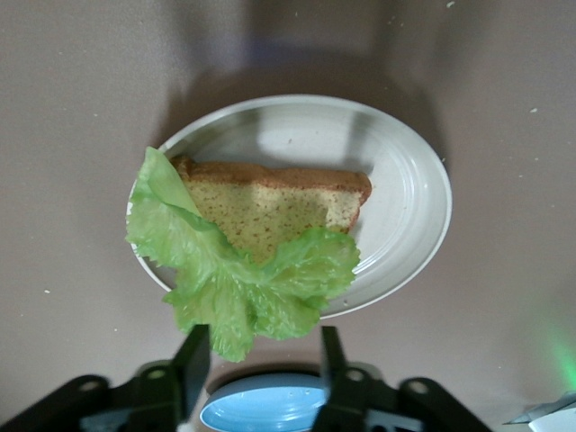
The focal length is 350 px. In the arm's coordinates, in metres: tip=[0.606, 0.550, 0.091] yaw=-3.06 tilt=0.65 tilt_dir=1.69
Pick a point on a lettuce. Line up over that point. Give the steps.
Lettuce: pixel (244, 287)
Going straight down, the gripper lands at: (267, 240)
Error right in the picture ≈ -0.016 m
Error up in the picture ≈ -0.022 m
Picture right, in the arm's axes = (cos(yaw), sin(yaw)) = (cos(-3.06), sin(-3.06)) = (-0.997, -0.082)
Picture up, in the arm's axes = (-sin(yaw), cos(yaw)) = (0.082, -0.997)
Move = error right × picture right + error up × picture up = -0.016 × (-0.997, -0.082) + (-0.022) × (0.082, -0.997) = (0.014, 0.023) m
New position = tip + move = (0.606, 0.550) + (0.014, 0.023) = (0.620, 0.573) m
Distance to move = √(0.014² + 0.023²) = 0.027 m
Lined up to begin with (within 0.02 m)? 0.027 ≥ 0.02, so no
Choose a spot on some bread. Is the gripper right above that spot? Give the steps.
Bread: pixel (270, 203)
Going straight down, the gripper lands at: (267, 240)
Error right in the picture ≈ 0.003 m
Error up in the picture ≈ 0.026 m
Picture right, in the arm's axes = (cos(yaw), sin(yaw)) = (cos(-3.06), sin(-3.06)) = (-0.997, -0.082)
Picture up, in the arm's axes = (-sin(yaw), cos(yaw)) = (0.082, -0.997)
Move = error right × picture right + error up × picture up = 0.003 × (-0.997, -0.082) + 0.026 × (0.082, -0.997) = (-0.001, -0.026) m
New position = tip + move = (0.606, 0.550) + (-0.001, -0.026) = (0.605, 0.524) m
Distance to move = √((-0.001)² + (-0.026)²) = 0.026 m
Lined up (within 0.02 m)? 0.026 ≥ 0.02, so no
